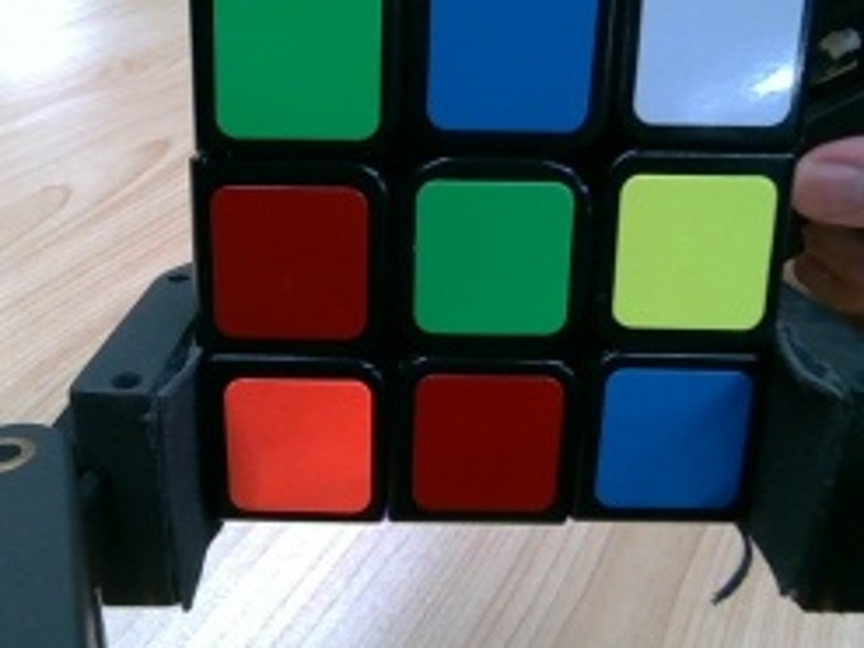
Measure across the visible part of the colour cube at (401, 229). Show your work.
Actual span ≈ 6.1 cm
Edge pixels: (192, 231), (787, 226)
Apparent span = sqrt((787 - 192)^2 + (231 - 226)^2) = 595 px
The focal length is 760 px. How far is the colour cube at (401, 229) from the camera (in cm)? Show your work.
Depth = focal length * actual span / apparent span = 760 * 6.1 / 595 = 7.8 cm
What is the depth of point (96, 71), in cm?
34.3
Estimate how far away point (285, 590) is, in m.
0.169
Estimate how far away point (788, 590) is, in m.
0.077
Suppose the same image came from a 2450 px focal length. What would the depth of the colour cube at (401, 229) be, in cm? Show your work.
Depth = focal length * actual span / apparent span = 2450 * 6.1 / 595 = 25.1 cm
